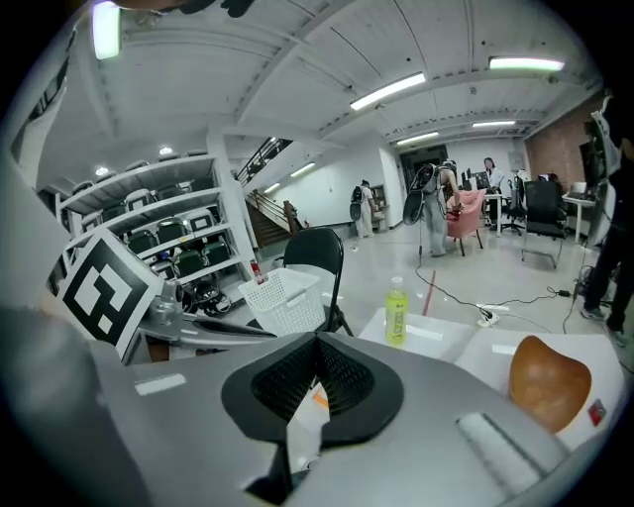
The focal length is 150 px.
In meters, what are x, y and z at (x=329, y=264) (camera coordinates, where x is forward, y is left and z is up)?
(0.623, -0.049, -0.027)

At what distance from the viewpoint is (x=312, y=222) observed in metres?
5.861

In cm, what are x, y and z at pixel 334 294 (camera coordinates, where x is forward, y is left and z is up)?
(57.3, -6.5, -14.1)

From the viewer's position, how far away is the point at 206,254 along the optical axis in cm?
143.2

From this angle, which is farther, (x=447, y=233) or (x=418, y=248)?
(x=418, y=248)

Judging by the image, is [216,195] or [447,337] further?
[216,195]

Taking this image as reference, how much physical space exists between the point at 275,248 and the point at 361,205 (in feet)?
8.358

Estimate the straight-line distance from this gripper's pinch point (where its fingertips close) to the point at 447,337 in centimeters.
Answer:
52.1

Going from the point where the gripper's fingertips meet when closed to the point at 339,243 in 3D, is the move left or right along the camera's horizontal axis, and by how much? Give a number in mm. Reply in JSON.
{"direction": "right", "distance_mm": 94}

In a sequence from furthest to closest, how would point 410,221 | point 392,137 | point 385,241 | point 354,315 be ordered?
point 392,137, point 385,241, point 410,221, point 354,315

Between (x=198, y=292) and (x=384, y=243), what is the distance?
10.580 ft

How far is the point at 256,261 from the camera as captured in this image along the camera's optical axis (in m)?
2.161

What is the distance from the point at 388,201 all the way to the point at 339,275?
4031 mm

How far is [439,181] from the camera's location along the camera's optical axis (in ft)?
4.544

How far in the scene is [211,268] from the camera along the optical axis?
1468 millimetres

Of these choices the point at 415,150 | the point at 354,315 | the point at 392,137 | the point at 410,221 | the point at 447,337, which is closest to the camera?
the point at 447,337

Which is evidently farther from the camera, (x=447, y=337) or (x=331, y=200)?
(x=331, y=200)

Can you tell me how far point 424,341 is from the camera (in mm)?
377

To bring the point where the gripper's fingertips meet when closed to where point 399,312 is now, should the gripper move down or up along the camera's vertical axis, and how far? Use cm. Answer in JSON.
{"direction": "down", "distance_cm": 9.2}

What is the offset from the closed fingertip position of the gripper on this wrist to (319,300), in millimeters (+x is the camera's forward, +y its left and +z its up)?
(473, -14, -113)

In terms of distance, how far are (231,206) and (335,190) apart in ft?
12.162

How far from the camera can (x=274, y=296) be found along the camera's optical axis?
2.615 ft

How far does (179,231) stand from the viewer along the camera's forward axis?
122.9 cm

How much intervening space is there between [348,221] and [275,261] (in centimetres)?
312.9

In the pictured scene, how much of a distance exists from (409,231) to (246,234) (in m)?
3.584

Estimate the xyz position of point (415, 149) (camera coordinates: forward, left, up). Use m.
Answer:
(4.072, -3.489, 3.907)

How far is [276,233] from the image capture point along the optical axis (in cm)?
526.8
